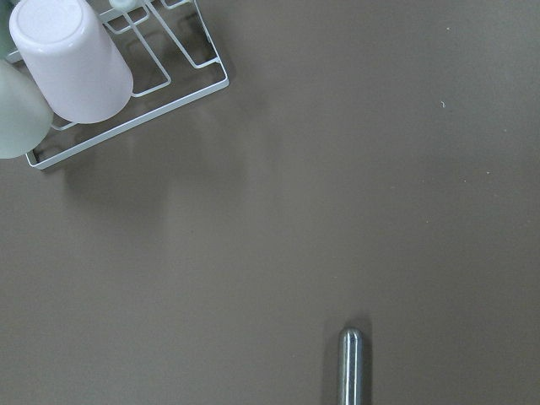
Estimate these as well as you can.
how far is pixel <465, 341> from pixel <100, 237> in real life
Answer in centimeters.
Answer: 38.3 centimeters.
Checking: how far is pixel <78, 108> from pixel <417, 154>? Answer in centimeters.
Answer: 32.4 centimeters.
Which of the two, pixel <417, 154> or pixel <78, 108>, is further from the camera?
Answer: Pixel <417, 154>.
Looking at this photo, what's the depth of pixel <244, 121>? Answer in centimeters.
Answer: 42.1 centimeters.
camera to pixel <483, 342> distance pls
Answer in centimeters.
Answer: 38.4 centimeters.
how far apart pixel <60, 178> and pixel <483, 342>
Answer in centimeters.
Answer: 46.6 centimeters.
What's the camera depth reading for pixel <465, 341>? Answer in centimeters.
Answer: 38.5 centimeters.
